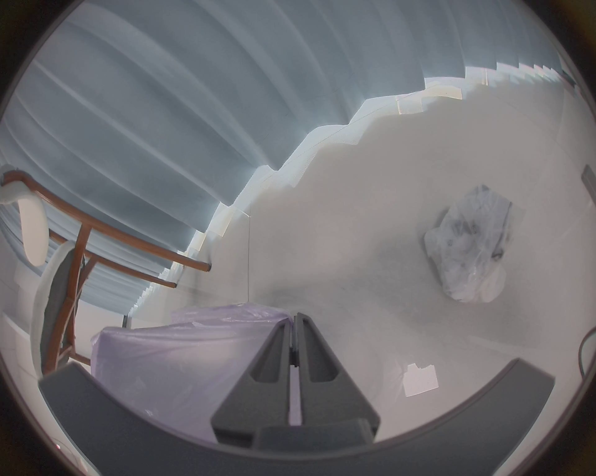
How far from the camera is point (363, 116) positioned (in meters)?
0.366

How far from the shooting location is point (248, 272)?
0.360m

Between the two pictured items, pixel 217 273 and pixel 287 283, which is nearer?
pixel 287 283

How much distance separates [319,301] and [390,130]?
1.283 feet

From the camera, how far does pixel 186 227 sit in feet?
1.975

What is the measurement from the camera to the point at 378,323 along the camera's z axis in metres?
0.173

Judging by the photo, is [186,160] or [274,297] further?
[186,160]

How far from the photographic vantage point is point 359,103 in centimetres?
33.1

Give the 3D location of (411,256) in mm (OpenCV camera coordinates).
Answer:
(150, 24, 183)

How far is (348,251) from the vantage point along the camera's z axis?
0.242 meters

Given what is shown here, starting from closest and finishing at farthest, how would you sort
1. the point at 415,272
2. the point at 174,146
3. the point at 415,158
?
the point at 415,272, the point at 415,158, the point at 174,146

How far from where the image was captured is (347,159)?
0.330 meters

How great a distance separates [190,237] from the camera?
62.7cm

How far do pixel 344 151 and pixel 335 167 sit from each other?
0.171ft

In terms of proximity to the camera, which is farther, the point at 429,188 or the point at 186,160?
the point at 186,160

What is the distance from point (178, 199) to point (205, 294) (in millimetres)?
325

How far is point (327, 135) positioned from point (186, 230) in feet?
2.130

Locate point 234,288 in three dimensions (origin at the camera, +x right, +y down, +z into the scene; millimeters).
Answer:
(-153, 120, 365)

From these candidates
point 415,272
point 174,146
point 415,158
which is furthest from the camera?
point 174,146

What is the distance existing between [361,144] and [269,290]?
1.236 feet

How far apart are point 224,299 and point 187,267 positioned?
396mm

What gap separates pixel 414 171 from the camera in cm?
22.5

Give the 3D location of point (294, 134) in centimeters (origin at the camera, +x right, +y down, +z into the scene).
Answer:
(-0.8, -28.8, 39.5)
